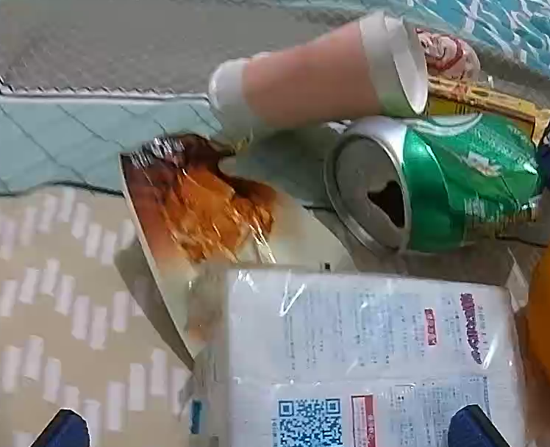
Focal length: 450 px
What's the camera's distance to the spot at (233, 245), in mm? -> 160 mm
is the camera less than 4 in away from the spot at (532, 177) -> nope
